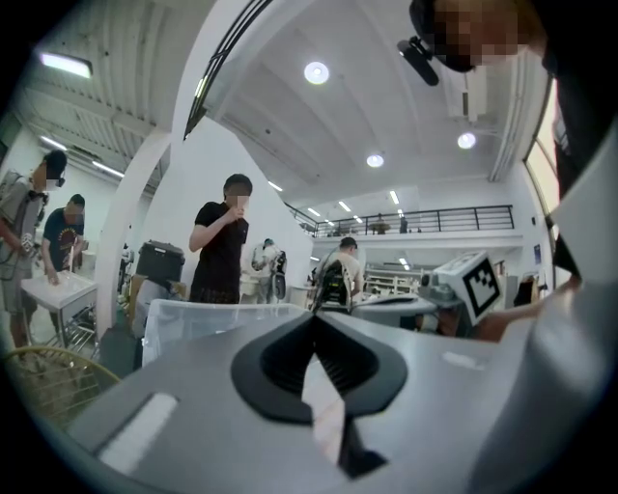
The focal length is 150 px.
The surface at (298,163) is at a depth of 598 centimetres.
The surface at (178,224) is at a depth of 187 centimetres.
The surface at (390,134) is at a depth of 395 centimetres.
The surface at (203,174) is at a depth of 217 centimetres.
The surface at (197,233) is at a depth of 73 centimetres.
The surface at (390,127) is at a depth of 374 centimetres.
The surface at (346,178) sits 623 centimetres from the camera.
The vector from the surface at (346,178) to the surface at (390,127) has a length of 285 centimetres.
